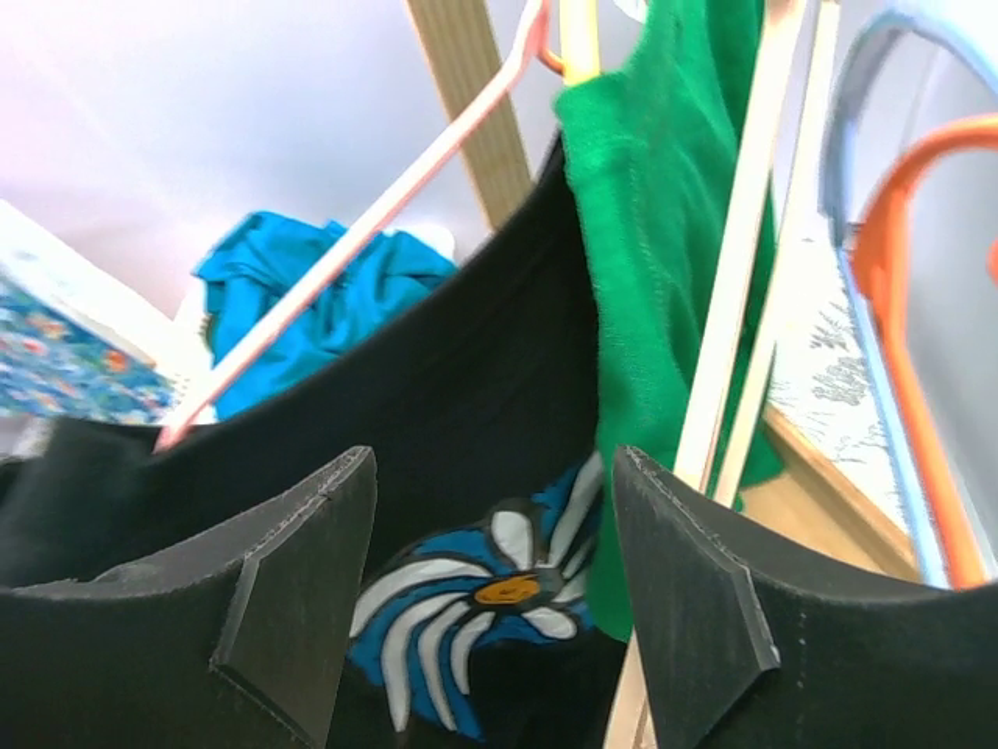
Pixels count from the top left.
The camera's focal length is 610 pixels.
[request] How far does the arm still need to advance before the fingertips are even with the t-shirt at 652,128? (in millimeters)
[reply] 107 millimeters
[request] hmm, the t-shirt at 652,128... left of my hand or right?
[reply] Right
